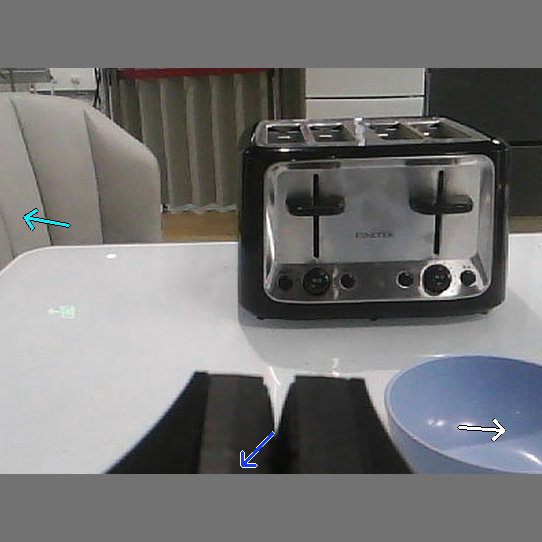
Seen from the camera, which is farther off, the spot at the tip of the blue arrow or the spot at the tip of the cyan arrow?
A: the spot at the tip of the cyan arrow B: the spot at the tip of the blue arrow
A
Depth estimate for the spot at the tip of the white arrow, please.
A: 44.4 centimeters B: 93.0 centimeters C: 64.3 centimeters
A
